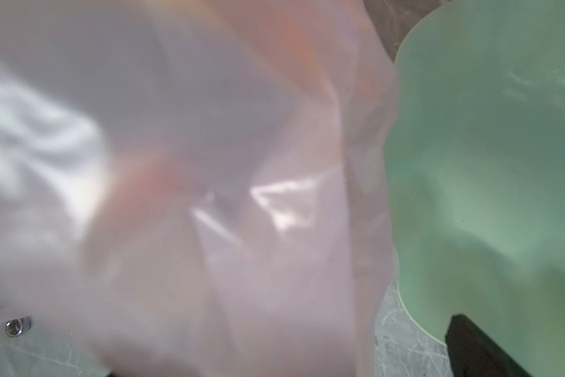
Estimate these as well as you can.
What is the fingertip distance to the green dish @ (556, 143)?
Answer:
21.3 cm
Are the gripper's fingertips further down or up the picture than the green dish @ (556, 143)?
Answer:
down
